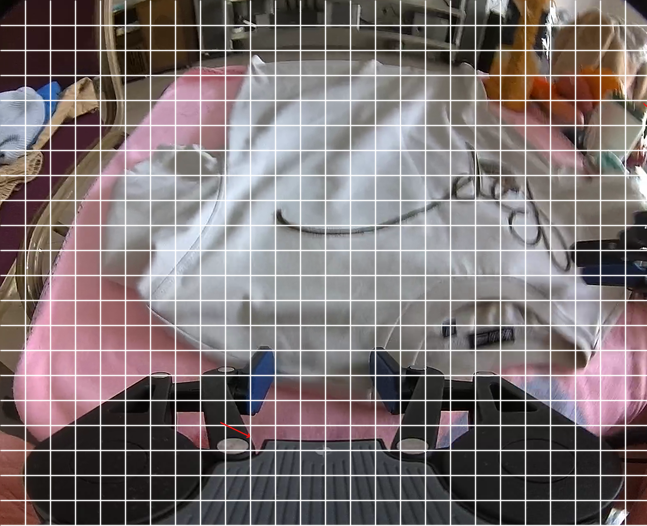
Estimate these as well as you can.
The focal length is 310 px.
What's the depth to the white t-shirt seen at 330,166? Roughly 0.249 m from the viewpoint.
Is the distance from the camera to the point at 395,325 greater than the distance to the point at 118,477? Yes.
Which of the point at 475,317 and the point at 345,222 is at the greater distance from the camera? The point at 345,222 lies farther out.
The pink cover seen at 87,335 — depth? It's roughly 0.156 m from the lens.
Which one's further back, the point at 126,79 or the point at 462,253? The point at 126,79 is the more distant one.
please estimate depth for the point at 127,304 Somewhere near 0.172 m.
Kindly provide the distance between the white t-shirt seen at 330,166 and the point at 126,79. Best guess: 2.376 m.
